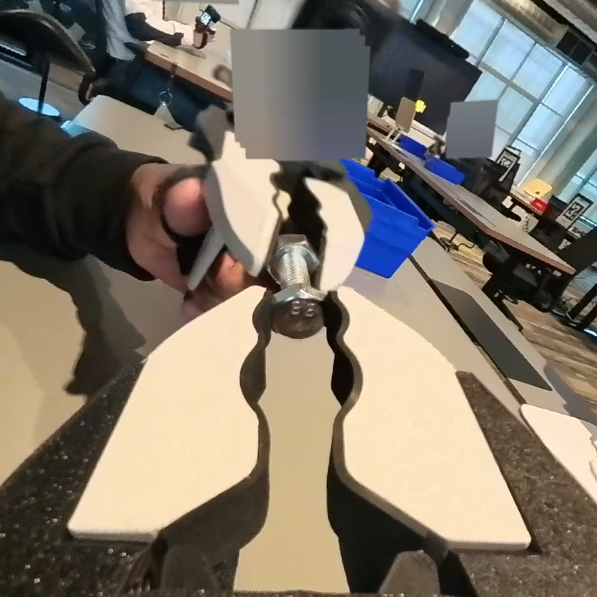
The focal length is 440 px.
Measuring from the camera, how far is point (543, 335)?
3.826 meters

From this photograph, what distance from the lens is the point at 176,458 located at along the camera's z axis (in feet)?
0.232

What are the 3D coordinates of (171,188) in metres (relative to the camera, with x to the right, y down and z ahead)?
(-0.069, -0.058, 0.242)

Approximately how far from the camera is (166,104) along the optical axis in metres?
1.892

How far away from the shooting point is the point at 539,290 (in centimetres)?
294.0

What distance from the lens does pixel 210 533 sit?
6.7cm

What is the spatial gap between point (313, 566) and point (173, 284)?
0.186 meters

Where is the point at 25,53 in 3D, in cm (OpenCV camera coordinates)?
(-32.6, -28.8, 54.2)

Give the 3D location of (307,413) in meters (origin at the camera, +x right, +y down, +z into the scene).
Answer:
(0.007, 0.090, 0.339)

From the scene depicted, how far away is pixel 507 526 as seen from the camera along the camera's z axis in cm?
6.1

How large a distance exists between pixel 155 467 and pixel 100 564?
1.5cm

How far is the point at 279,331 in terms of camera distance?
132 millimetres

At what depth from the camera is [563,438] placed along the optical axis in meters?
0.500

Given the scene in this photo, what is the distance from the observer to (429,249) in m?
0.974
